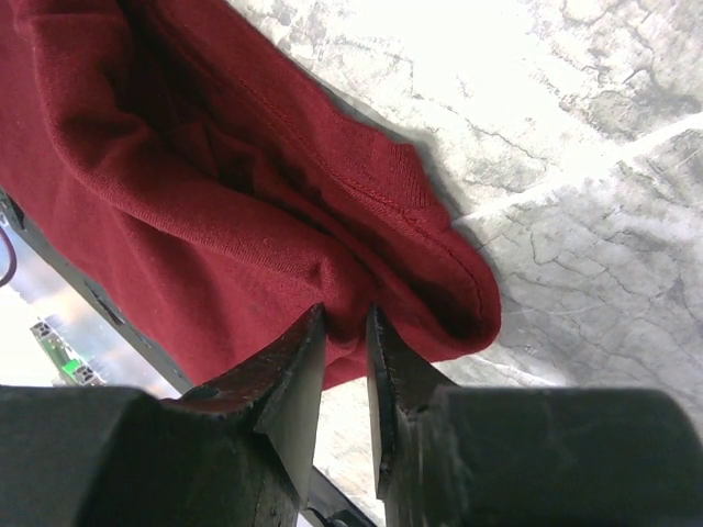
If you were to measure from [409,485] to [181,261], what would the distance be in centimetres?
15.4

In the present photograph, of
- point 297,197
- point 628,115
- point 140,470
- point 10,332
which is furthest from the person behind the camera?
point 10,332

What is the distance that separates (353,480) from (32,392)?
0.994ft

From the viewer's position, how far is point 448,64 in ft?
0.34

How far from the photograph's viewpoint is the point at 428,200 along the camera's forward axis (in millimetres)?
124

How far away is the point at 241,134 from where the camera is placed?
0.513 ft

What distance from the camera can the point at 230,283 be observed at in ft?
0.61

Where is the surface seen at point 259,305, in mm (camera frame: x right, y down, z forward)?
(-43, 19, 184)

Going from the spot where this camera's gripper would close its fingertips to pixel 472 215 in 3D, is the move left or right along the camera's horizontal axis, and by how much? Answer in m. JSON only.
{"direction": "right", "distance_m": 0.038}

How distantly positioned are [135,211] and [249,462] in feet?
0.34

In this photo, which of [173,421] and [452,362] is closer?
[173,421]

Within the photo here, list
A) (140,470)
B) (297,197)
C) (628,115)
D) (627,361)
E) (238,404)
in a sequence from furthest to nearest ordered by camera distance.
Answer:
(297,197), (627,361), (628,115), (238,404), (140,470)

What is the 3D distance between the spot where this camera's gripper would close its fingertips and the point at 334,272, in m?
0.02

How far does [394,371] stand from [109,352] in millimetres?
593

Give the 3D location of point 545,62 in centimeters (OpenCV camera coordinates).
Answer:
(4.0, -4.3, 9.3)

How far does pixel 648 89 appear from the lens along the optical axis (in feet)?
0.28

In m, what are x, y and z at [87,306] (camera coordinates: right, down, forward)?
(-0.309, 0.051, 0.483)

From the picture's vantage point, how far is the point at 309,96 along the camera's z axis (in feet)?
0.43

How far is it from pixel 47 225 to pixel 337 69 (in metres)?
0.21

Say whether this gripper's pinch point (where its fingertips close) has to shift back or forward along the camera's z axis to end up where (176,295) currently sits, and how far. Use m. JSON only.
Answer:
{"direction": "forward", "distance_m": 0.040}

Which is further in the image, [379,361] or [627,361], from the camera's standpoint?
[627,361]

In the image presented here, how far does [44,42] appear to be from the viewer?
0.420 ft

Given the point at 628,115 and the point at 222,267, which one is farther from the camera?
the point at 222,267

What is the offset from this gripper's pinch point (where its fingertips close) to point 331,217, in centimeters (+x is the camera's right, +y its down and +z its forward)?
(-0.5, -3.4, 0.2)

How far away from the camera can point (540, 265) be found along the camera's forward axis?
0.396 ft

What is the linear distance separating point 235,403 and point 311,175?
9.5 centimetres

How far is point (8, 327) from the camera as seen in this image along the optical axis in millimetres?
824
